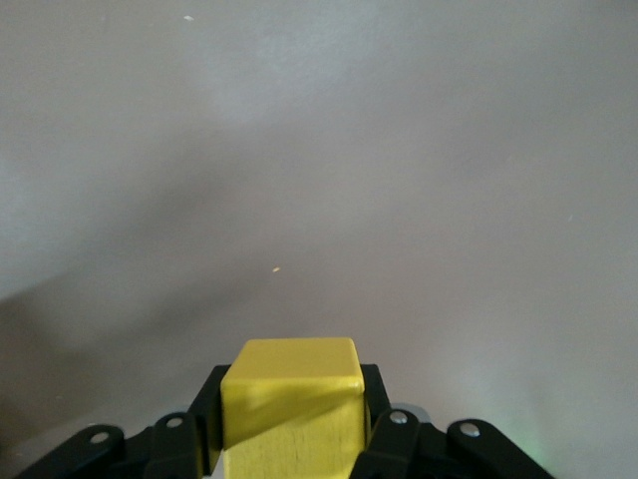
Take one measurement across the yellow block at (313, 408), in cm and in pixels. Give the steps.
Real size ~ 4.8 cm
Opposite edges: (222, 411), (367, 407)
Size in pixels = sqrt((367 - 222)**2 + (411 - 407)**2) = 145 px
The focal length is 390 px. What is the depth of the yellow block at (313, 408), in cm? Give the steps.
Distance = focal length * real size / size in pixels = 390 * 4.8 / 145 = 12.9 cm
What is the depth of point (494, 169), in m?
0.456
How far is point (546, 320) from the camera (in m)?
0.545
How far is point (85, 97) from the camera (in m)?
0.368
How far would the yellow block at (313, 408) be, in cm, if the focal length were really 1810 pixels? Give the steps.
Distance = focal length * real size / size in pixels = 1810 * 4.8 / 145 = 59.9 cm
